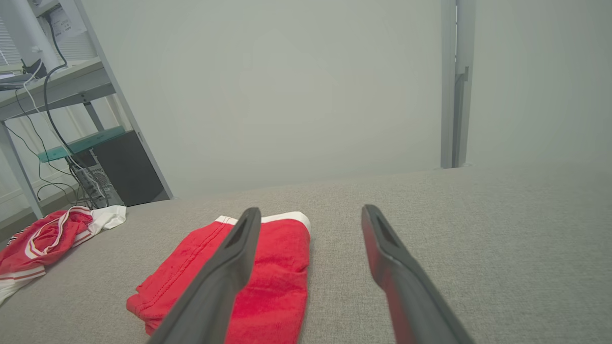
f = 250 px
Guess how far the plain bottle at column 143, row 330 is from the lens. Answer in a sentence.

I don't see any plain bottle in this image.

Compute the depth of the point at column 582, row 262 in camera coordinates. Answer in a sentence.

From the look of it, the point at column 582, row 262 is 20.7 centimeters from the camera.

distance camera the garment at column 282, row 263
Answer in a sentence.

The garment at column 282, row 263 has a depth from the camera of 24.0 centimeters.

